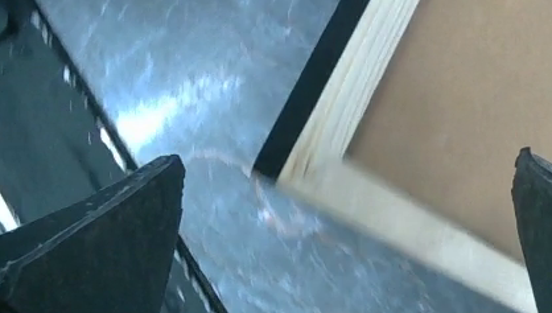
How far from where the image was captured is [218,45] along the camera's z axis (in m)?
0.33

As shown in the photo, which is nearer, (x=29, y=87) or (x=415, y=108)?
(x=415, y=108)

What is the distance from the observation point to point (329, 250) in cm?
31.9

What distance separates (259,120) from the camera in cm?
32.4

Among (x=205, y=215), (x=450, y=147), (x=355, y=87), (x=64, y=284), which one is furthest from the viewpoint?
(x=205, y=215)

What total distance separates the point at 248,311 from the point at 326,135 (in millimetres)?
176

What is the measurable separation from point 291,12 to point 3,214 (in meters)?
0.18

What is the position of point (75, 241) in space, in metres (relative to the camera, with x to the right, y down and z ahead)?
(-0.031, 0.013, 0.097)

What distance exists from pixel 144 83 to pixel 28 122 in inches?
2.46

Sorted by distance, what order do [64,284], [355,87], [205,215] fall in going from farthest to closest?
[205,215], [355,87], [64,284]

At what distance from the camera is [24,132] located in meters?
0.32

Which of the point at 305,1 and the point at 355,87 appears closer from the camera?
the point at 355,87

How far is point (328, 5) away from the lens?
33.0 centimetres

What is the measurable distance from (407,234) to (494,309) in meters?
0.17

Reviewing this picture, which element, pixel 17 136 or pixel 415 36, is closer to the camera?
pixel 415 36

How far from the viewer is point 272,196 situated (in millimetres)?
322

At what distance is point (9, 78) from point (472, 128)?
24.9 centimetres

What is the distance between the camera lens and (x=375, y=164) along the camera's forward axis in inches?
6.98

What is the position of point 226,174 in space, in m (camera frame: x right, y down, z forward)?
(-0.026, 0.009, 0.322)

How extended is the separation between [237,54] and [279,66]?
0.081 feet

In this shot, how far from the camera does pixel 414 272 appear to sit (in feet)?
1.05

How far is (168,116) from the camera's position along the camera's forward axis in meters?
0.32

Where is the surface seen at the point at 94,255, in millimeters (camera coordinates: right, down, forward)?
(-30, 16, 104)
